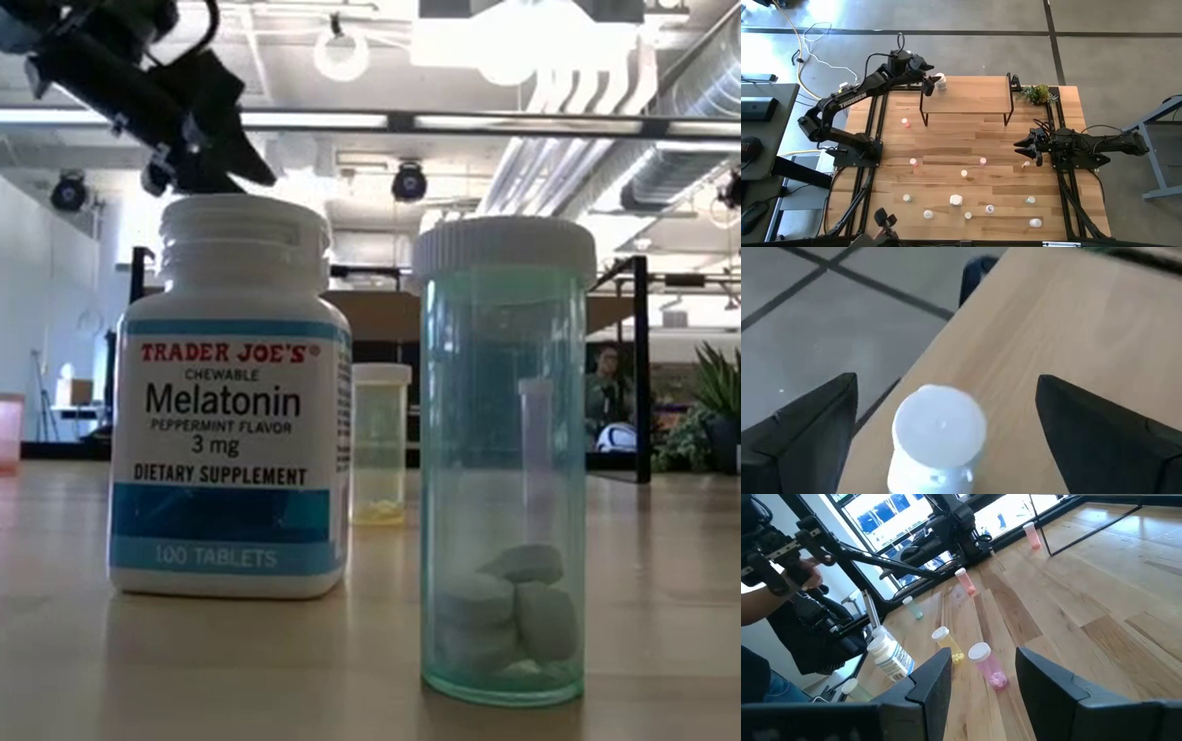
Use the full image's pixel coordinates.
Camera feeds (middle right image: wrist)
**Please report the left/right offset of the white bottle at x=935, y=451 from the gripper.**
left by 0.5 cm

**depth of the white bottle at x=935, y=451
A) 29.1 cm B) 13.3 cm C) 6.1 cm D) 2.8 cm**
B

